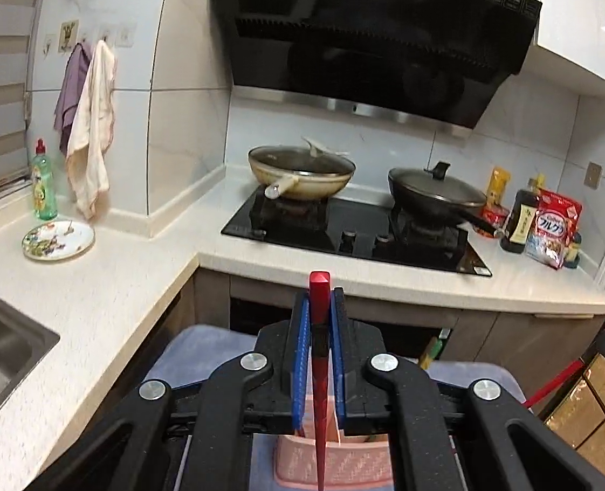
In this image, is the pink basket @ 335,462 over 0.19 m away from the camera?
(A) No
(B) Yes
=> B
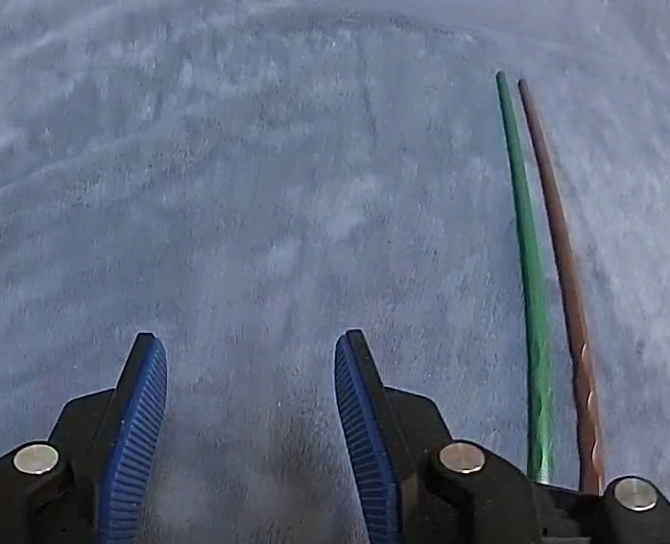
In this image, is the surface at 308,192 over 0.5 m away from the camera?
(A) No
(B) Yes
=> A
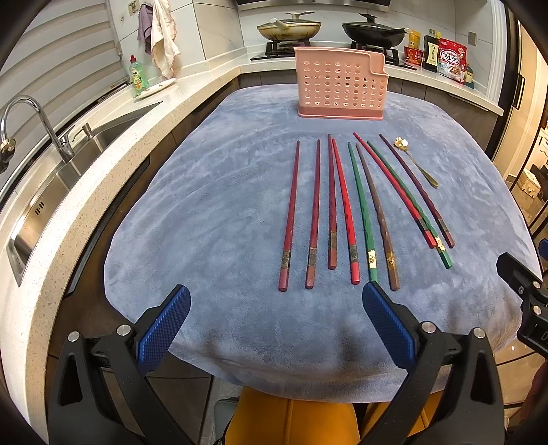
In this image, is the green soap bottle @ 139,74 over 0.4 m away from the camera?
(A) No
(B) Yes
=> B
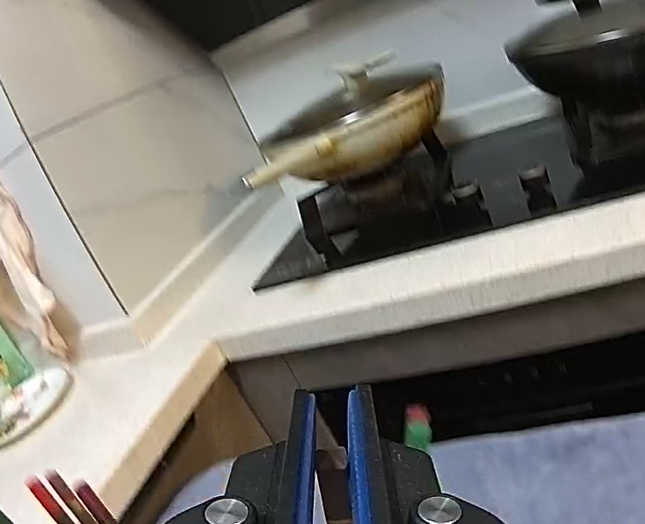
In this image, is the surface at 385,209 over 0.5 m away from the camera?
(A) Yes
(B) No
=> A
